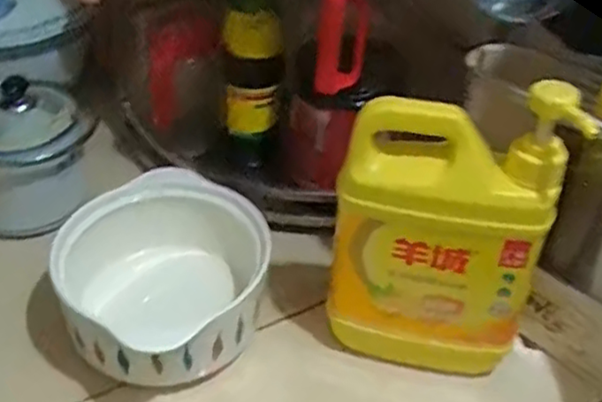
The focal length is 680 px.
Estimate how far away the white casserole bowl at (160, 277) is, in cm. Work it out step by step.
Edge pixels: (49, 276), (267, 276)
Real size ≈ 17.9 cm
Size in the image = 267 - 49 = 218 px
Depth = focal length × real size / size in the image = 680 × 17.9 / 218 = 55.8 cm
